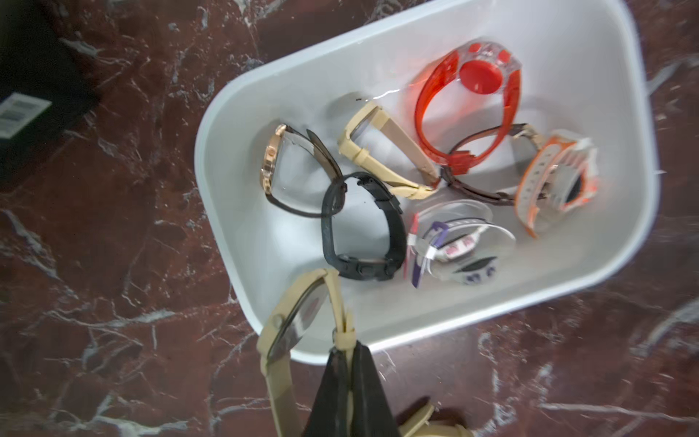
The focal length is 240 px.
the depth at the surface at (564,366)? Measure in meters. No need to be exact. 0.22
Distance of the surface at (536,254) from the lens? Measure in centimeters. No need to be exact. 17
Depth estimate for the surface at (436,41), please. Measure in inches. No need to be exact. 6
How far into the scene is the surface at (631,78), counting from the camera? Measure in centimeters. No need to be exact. 13
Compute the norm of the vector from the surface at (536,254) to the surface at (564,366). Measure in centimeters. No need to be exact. 13
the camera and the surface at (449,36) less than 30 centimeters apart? yes
